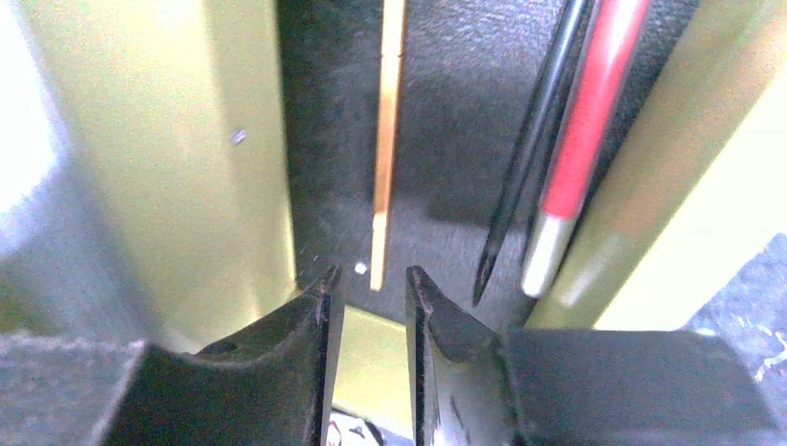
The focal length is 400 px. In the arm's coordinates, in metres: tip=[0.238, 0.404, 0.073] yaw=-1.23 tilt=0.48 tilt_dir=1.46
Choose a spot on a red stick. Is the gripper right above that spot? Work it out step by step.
Red stick: pixel (589, 122)
Going straight down, the gripper lands at: (411, 218)
Offset right in the image ≈ 0.057 m
Offset up in the image ≈ 0.058 m
Image right, in the arm's axes = (cos(yaw), sin(yaw)) = (cos(-1.23), sin(-1.23)) = (0.334, -0.942)
Image up, in the arm's axes = (-sin(yaw), cos(yaw)) = (0.942, 0.334)
Move = offset right × image right + offset up × image up = 0.057 × (0.334, -0.942) + 0.058 × (0.942, 0.334) = (0.074, -0.034) m
New position = tip + move = (0.238, 0.404) + (0.074, -0.034) = (0.312, 0.370) m
Length of the move = √(0.074² + (-0.034)²) = 0.081 m
Lined up (within 0.02 m)? 0.081 ≥ 0.02, so no
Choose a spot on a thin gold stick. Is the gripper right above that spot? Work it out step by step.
Thin gold stick: pixel (386, 140)
Going straight down, the gripper lands at: (411, 218)
Offset right in the image ≈ -0.010 m
Offset up in the image ≈ 0.037 m
Image right, in the arm's axes = (cos(yaw), sin(yaw)) = (cos(-1.23), sin(-1.23)) = (0.334, -0.942)
Image up, in the arm's axes = (-sin(yaw), cos(yaw)) = (0.942, 0.334)
Move = offset right × image right + offset up × image up = -0.010 × (0.334, -0.942) + 0.037 × (0.942, 0.334) = (0.032, 0.022) m
New position = tip + move = (0.238, 0.404) + (0.032, 0.022) = (0.270, 0.426) m
Length of the move = √(0.032² + 0.022²) = 0.039 m
Lined up (within 0.02 m)? 0.039 ≥ 0.02, so no
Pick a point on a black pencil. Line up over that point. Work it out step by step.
Black pencil: pixel (523, 153)
Going straight down, the gripper lands at: (411, 218)
Offset right in the image ≈ 0.040 m
Offset up in the image ≈ 0.040 m
Image right, in the arm's axes = (cos(yaw), sin(yaw)) = (cos(-1.23), sin(-1.23)) = (0.334, -0.942)
Image up, in the arm's axes = (-sin(yaw), cos(yaw)) = (0.942, 0.334)
Move = offset right × image right + offset up × image up = 0.040 × (0.334, -0.942) + 0.040 × (0.942, 0.334) = (0.051, -0.024) m
New position = tip + move = (0.238, 0.404) + (0.051, -0.024) = (0.289, 0.380) m
Length of the move = √(0.051² + (-0.024)²) = 0.056 m
Lined up before moving (within 0.02 m)? 0.056 ≥ 0.02, so no
